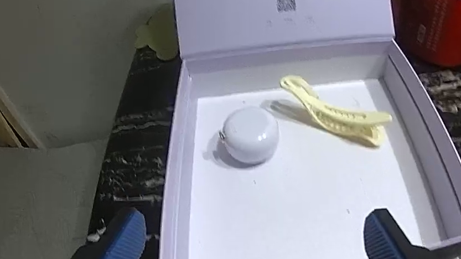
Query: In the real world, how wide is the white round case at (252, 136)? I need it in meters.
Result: 0.053
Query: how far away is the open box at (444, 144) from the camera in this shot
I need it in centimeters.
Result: 24.5
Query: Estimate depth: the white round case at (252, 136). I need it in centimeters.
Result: 28.9
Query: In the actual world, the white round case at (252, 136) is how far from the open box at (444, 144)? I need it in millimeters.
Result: 162
